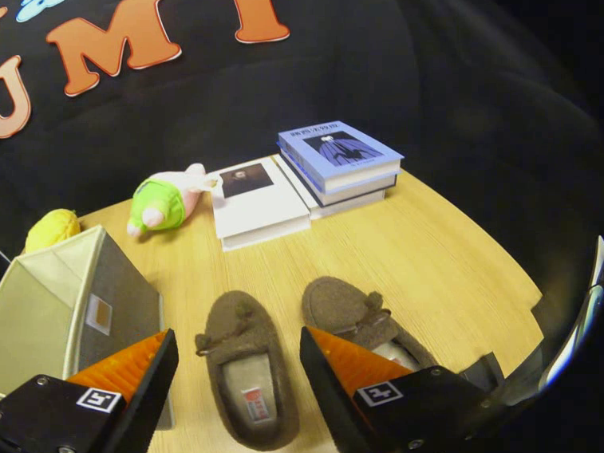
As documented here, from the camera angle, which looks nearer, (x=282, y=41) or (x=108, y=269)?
(x=108, y=269)

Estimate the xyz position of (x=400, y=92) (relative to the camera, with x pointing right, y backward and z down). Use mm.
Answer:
(362, -728, -496)

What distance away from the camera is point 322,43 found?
59.4 centimetres

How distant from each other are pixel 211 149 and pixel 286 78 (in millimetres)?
331

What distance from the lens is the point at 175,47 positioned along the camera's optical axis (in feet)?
1.532

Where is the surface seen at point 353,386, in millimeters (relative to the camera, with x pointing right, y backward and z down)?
(25, -83, 70)

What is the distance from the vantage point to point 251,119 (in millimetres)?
685

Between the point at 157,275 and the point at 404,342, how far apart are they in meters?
0.384

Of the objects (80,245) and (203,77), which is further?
(203,77)

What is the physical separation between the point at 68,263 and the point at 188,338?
205 millimetres

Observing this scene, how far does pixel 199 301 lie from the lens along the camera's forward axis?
33.7 cm

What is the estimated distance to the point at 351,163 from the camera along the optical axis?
41.7 centimetres

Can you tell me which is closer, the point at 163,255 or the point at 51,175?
the point at 163,255

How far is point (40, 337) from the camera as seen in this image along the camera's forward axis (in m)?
0.201

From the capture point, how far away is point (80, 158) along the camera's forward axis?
1.768 ft

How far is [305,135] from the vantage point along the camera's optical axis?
0.546 m

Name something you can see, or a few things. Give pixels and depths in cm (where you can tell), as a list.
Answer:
- storage box (69, 309)
- wooden table (436, 261): 34.9 cm
- yellow toy (53, 229): 41.0 cm
- white book (256, 203): 46.4 cm
- green plush toy (160, 203): 40.6 cm

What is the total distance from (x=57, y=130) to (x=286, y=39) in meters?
0.738
